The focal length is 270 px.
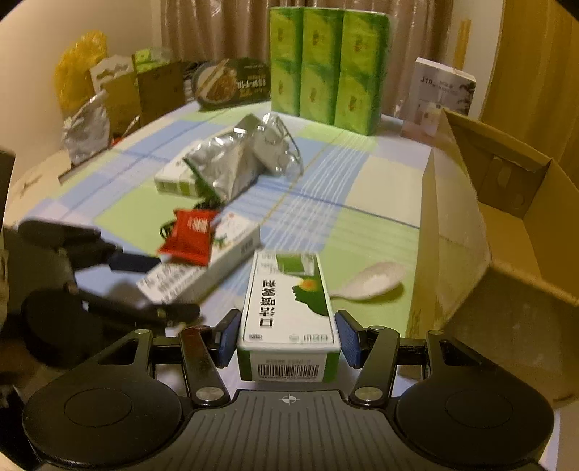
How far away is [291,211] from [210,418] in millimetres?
288

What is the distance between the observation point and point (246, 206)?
327mm

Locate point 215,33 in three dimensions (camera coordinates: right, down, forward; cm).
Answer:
(-44.6, -133.2, 121.2)

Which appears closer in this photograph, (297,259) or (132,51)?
(297,259)

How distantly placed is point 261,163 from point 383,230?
191 millimetres

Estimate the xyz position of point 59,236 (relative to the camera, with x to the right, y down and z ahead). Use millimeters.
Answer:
(-169, -11, 147)

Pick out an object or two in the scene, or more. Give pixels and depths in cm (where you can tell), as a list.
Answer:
- open cardboard box (507,232): 31.6 cm
- wall (36,66)
- green-and-white box (288,308): 13.3 cm

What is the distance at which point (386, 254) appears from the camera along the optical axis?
0.278m

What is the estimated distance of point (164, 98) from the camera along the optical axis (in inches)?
42.74

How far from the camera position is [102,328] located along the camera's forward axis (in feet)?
0.372

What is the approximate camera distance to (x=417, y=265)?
26.0 centimetres

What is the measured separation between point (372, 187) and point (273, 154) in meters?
0.147

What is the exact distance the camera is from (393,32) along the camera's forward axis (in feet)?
1.170

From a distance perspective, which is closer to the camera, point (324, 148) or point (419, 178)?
point (419, 178)

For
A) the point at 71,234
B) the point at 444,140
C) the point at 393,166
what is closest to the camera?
the point at 71,234

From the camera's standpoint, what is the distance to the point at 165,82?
104.6 centimetres

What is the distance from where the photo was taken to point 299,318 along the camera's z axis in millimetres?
128

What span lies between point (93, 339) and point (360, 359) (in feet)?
0.404
